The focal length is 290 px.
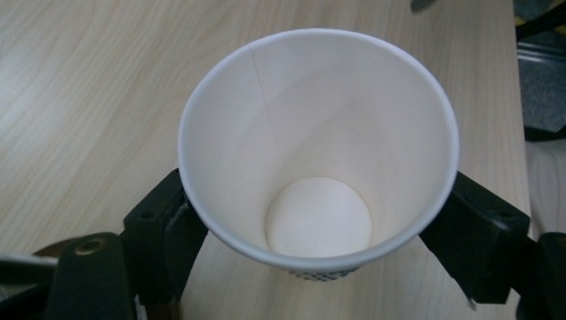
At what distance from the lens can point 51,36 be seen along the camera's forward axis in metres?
0.241

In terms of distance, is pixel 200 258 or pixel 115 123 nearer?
pixel 200 258

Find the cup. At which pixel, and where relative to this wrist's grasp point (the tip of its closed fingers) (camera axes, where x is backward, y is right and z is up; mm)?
(318, 148), offset (-17, 6, 13)

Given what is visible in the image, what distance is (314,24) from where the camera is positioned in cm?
25.1

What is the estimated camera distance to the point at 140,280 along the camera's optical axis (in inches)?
2.72

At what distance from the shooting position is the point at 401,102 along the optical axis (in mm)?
86

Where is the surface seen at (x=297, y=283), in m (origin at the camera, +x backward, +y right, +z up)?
(-0.165, 0.008, -0.071)

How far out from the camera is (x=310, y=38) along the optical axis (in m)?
0.087

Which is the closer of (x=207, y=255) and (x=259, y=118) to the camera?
(x=259, y=118)

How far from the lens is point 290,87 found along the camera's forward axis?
0.322 feet

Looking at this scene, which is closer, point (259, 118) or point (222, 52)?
point (259, 118)

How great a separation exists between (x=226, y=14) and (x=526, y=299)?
0.271 m

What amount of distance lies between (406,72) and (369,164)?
44mm

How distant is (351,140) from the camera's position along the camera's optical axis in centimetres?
11.6

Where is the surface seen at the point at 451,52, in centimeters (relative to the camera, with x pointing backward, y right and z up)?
(-23.8, 14.0, 8.9)

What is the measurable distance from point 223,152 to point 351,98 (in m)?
0.046

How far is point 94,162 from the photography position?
19.5 centimetres

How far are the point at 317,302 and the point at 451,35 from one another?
24.1cm
